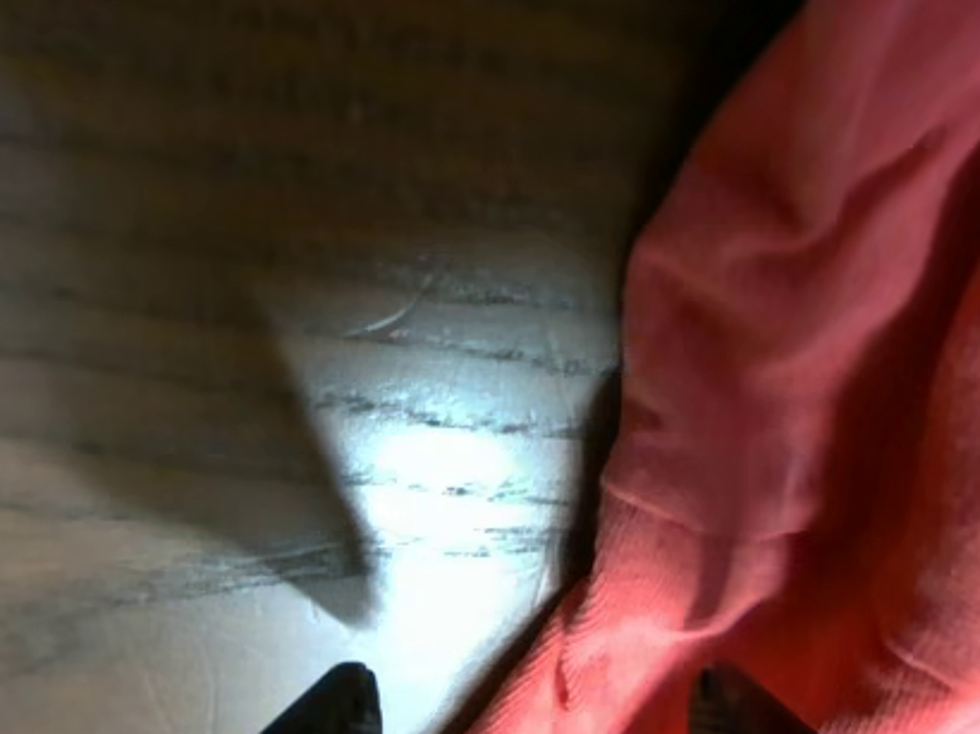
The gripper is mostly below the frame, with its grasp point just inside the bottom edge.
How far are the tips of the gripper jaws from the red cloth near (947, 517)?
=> 5.5 cm.
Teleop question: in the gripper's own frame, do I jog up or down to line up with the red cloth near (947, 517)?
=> Up.
